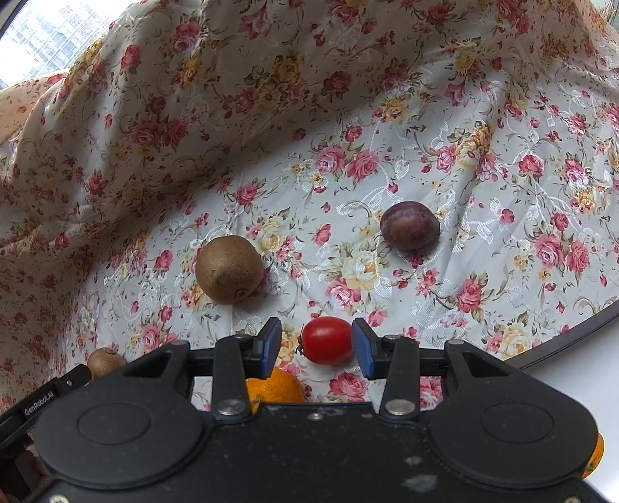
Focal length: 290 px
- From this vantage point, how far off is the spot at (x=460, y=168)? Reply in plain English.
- Measured from the camera, the spot at (x=460, y=168) is 20.1 cm away.
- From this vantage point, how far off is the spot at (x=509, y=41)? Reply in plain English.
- Measured from the camera, the spot at (x=509, y=41) is 17.8 cm away.
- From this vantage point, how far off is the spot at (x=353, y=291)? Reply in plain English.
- Measured from the camera, the spot at (x=353, y=291) is 20.9 cm away.
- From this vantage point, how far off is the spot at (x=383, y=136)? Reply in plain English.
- Measured from the camera, the spot at (x=383, y=136) is 22.9 cm away.
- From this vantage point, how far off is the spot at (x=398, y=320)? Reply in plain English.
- Measured from the camera, the spot at (x=398, y=320) is 19.4 cm away.
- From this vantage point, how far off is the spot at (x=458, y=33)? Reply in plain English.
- Measured from the camera, the spot at (x=458, y=33) is 18.0 cm away.
